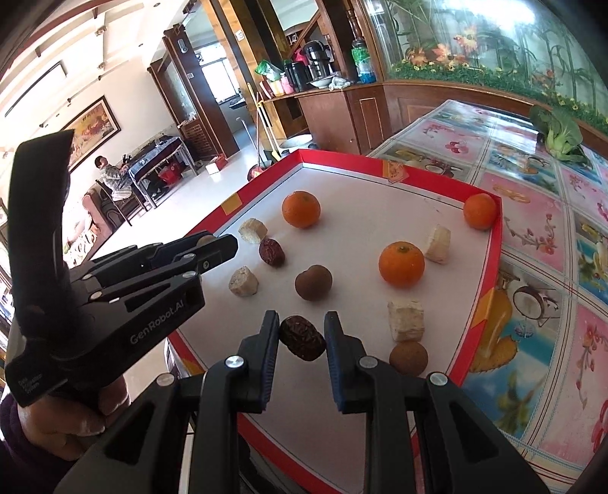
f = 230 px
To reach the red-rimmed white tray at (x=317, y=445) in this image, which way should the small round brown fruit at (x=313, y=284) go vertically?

down

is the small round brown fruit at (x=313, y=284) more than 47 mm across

nope

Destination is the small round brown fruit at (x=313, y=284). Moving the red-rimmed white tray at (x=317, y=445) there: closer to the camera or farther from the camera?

farther

